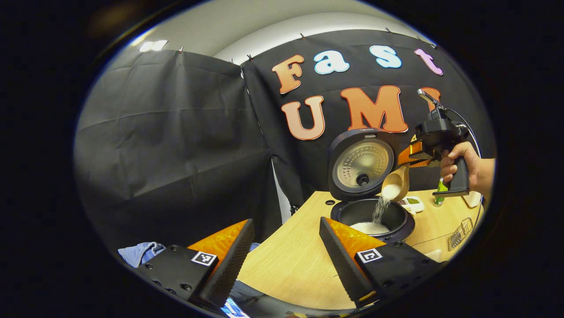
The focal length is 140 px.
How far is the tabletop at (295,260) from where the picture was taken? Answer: Looks like 35.1 centimeters.
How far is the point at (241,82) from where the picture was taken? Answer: Looks like 101.3 centimeters.
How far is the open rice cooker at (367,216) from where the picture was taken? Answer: Looks like 39.2 centimeters.
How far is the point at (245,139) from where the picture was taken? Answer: Looks like 94.3 centimeters.
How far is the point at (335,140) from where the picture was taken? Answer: Looks like 35.2 centimeters.
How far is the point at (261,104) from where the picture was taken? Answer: Looks like 104.3 centimeters.
